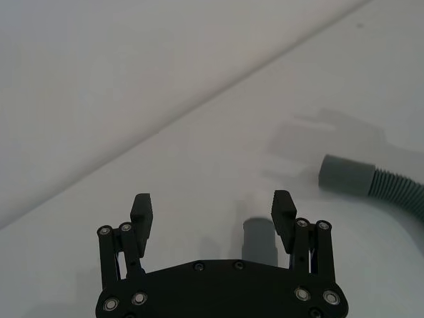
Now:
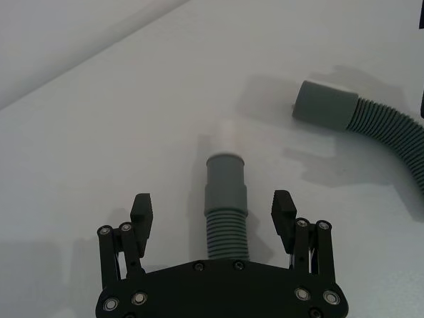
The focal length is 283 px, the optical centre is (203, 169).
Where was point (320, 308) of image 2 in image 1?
on the gripper
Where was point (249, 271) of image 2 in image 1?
on the gripper
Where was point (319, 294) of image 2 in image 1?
on the gripper
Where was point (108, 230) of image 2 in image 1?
on the gripper
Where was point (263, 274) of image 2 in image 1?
on the gripper
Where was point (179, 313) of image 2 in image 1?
on the gripper
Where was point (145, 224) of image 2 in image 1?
on the gripper
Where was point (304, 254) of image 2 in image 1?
on the gripper
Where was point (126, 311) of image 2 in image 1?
on the gripper
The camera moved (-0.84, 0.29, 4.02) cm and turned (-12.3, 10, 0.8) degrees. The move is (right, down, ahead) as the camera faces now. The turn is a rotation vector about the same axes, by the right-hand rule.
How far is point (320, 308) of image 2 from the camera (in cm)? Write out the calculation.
Match in image 1: it moves with the camera, so can't triangulate
Depth by eye ~ 9.6 cm
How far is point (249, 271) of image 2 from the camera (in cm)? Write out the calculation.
Match in image 1: it moves with the camera, so can't triangulate
Depth by eye ~ 10.4 cm
